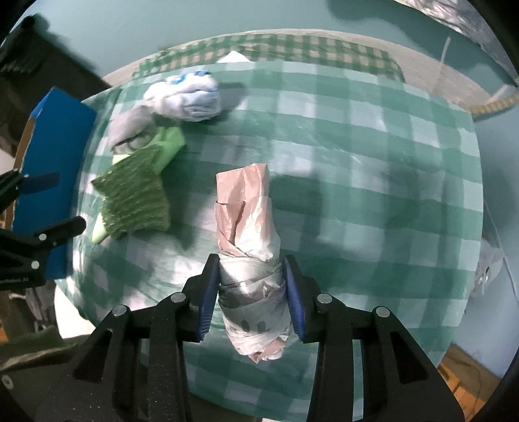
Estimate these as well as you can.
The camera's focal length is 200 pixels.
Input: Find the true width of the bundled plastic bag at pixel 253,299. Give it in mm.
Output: 32 millimeters.
